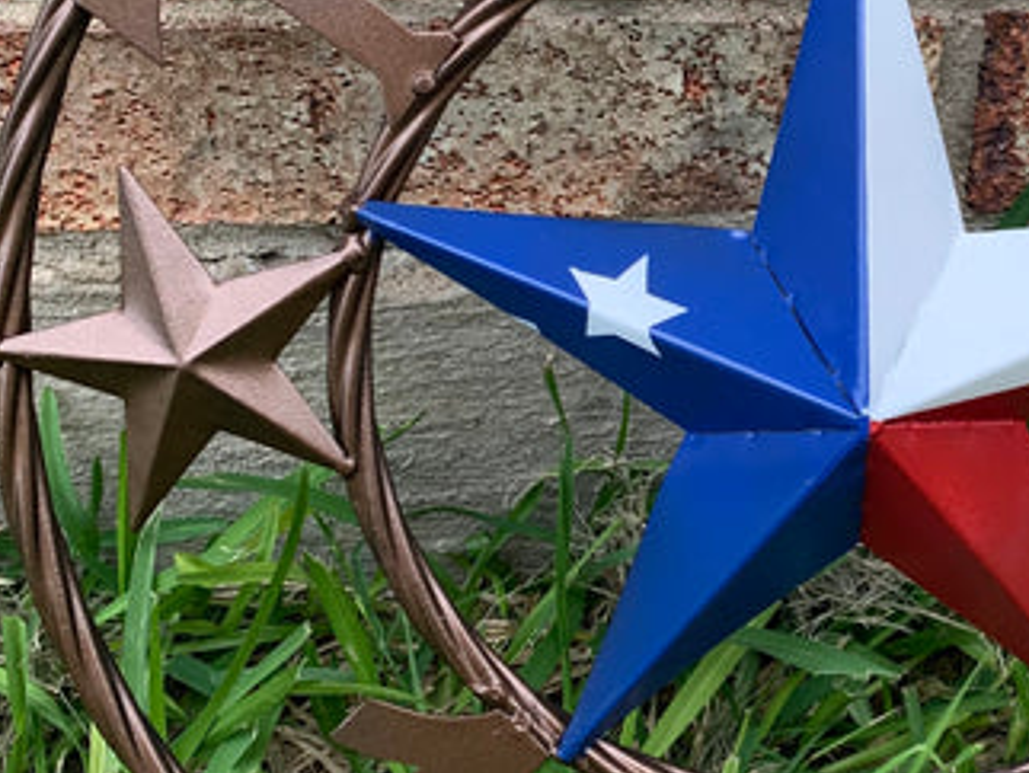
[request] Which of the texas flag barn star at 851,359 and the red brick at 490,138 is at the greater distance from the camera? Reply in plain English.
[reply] Ranking the texas flag barn star at 851,359 and the red brick at 490,138 by depth, the farther comes out as the red brick.
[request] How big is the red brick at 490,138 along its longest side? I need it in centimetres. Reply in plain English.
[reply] The overall length of the red brick at 490,138 works out to 25.2 cm.
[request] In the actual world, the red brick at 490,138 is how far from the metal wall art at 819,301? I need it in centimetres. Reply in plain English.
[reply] Measured point to point, the red brick at 490,138 and the metal wall art at 819,301 are 14.2 cm apart.
